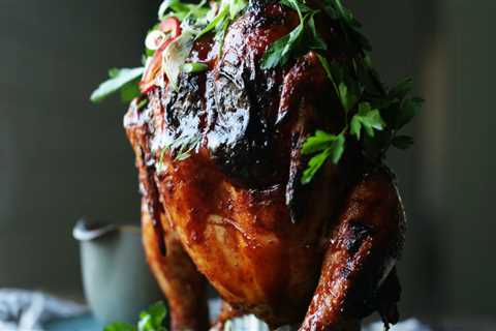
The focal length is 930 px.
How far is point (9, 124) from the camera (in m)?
0.969
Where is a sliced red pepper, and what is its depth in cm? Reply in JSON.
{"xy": [158, 55], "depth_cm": 56.1}
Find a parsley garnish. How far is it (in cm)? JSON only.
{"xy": [119, 84], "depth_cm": 59.4}
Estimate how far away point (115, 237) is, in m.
0.744
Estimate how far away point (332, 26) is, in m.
0.518
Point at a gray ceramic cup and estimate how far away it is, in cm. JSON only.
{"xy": [115, 271], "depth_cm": 74.6}
